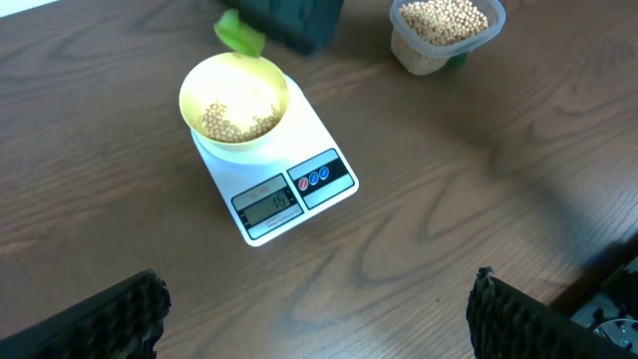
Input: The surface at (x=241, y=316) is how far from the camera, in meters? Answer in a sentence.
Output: That's 0.344 metres.
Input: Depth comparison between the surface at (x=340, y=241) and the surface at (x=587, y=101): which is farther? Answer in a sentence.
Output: The surface at (x=587, y=101) is farther.
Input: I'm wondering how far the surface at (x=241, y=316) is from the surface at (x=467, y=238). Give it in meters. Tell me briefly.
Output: Around 0.281 metres, point to point.
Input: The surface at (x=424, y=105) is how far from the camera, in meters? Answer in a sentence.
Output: It's 0.471 metres away.
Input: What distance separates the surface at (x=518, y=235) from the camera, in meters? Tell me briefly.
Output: 0.409 metres or so.
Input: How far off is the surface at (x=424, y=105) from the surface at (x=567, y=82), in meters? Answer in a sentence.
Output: I'd say 0.256 metres.
